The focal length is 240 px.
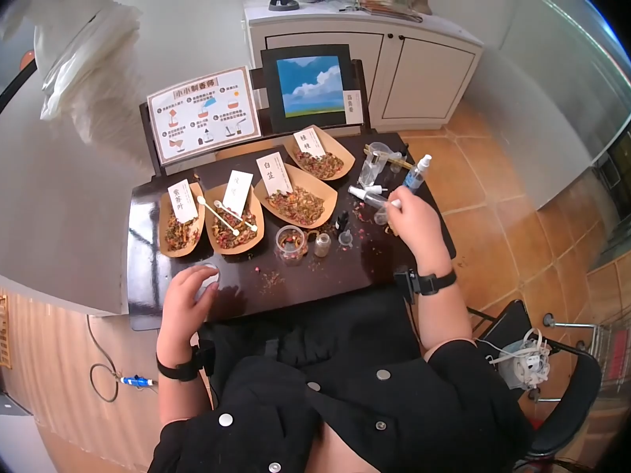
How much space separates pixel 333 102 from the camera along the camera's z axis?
606 mm

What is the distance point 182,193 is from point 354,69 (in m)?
0.576

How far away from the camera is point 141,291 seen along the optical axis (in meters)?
1.671

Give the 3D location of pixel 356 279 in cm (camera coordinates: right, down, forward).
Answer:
(8.4, 8.9, 49.3)

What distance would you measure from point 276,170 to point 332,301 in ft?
1.060

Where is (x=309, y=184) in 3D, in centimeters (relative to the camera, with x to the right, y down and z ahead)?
(-1.3, -11.8, 54.6)

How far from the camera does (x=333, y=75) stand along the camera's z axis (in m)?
0.569

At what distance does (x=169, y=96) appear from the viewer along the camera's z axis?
49.5 cm

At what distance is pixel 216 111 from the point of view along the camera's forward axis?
1.819ft

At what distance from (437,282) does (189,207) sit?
0.542 metres

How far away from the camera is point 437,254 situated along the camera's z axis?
1.192 feet

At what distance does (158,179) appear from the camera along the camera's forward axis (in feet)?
1.952

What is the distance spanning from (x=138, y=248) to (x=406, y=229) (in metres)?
2.211

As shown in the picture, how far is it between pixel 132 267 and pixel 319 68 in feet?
6.971

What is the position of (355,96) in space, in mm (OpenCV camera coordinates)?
(120, -403, 609)

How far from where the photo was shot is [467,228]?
132.0 cm

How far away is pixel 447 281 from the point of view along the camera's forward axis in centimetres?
35.8

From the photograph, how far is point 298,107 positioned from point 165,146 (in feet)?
1.288
